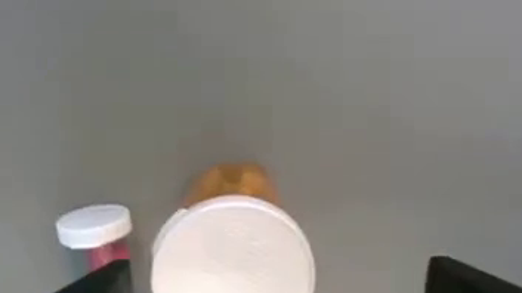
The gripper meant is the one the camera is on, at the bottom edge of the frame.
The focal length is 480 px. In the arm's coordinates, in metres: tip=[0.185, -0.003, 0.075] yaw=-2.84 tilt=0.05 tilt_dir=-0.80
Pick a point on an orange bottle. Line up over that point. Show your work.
Orange bottle: pixel (229, 268)
Spot straight below the gripper: (285, 248)
Gap right in the image ≈ -0.015 m
Gap up in the image ≈ -0.006 m
Image right, in the arm's axes = (cos(yaw), sin(yaw)) = (cos(-2.84), sin(-2.84)) = (-0.955, -0.297)
Image up, in the arm's axes = (-sin(yaw), cos(yaw)) = (0.297, -0.955)
Move = gap right * image right + gap up * image up = -0.015 * (-0.955, -0.297) + (-0.006) * (0.297, -0.955) = (0.013, 0.010) m
Goal = tip + move = (0.185, -0.003) + (0.013, 0.010) = (0.198, 0.007) m
Distance to move = sqrt(0.013^2 + 0.010^2) = 0.016 m
Lined up to begin with (within 0.02 m)? 0.016 < 0.02, so yes
